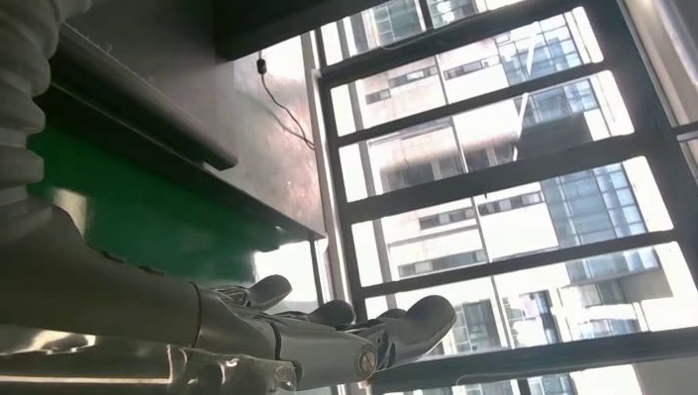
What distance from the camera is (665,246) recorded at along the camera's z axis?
8.815 ft

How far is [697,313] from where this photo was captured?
99.59 inches

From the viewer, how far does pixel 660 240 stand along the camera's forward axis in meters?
2.71

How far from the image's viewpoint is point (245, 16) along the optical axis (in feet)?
1.83

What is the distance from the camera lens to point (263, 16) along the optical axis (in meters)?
0.55

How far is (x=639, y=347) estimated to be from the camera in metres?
2.56

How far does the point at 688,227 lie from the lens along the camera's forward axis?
2.63 metres

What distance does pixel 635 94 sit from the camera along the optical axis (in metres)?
2.97

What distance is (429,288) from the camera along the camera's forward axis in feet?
10.75
